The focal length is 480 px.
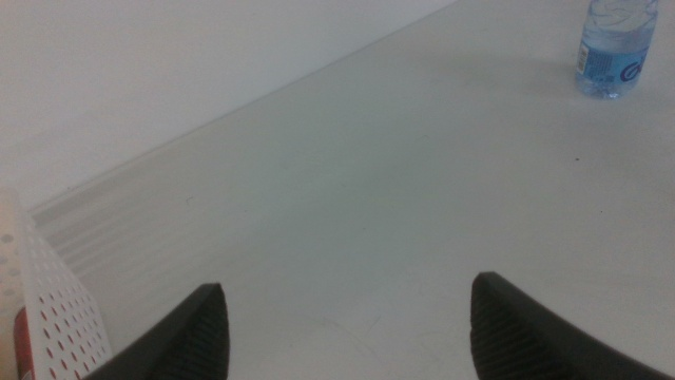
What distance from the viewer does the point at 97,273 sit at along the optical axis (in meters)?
0.494

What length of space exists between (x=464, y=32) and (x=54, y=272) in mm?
576

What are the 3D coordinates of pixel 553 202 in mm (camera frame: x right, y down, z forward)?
(195, 9, 443)

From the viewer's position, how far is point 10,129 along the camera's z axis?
0.512 metres

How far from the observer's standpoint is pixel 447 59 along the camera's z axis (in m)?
0.638

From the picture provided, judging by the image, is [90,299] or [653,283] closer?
[653,283]

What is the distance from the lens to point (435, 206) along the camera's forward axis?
1.533 feet

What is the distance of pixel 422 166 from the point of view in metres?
0.509

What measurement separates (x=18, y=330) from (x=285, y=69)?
0.420 metres

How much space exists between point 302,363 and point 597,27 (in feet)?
1.406

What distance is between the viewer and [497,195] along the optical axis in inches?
18.16

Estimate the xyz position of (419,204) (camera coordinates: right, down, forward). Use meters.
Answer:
(0.076, 0.012, 0.473)

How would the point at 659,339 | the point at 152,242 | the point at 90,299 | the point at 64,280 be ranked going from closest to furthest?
the point at 659,339 < the point at 64,280 < the point at 90,299 < the point at 152,242

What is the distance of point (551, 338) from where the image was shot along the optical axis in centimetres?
8.4

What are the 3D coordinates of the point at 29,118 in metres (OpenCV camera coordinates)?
(-0.338, -0.079, 0.516)

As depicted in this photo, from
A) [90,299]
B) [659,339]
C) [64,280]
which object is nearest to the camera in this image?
[659,339]

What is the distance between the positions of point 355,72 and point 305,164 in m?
0.185

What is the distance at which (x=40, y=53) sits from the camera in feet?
1.595

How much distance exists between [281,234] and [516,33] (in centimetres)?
42.7

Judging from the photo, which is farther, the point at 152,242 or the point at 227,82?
the point at 227,82

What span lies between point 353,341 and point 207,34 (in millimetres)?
391

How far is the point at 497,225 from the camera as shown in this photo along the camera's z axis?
0.438 metres

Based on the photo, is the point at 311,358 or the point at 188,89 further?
the point at 188,89
